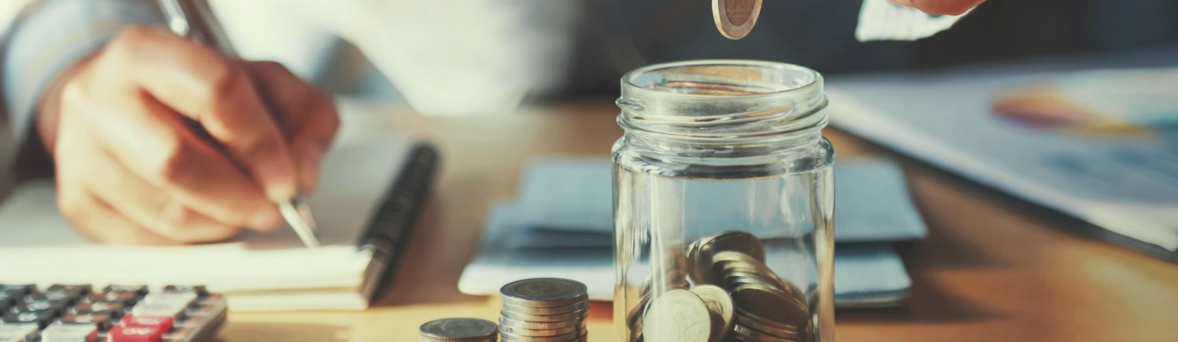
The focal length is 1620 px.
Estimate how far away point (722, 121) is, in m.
0.462
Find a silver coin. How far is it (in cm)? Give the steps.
Position in the image: (547, 310)
Opposite edges: (503, 310), (588, 307)
Size in pixels = √((588 − 503)² + (310 − 307)²) = 85 px
Actual size ≈ 2.5 cm
Distance from the camera = focal length × actual size / size in pixels = 1620 × 2.5 / 85 = 47.6 cm
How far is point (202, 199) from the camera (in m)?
0.587
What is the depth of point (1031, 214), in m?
0.657
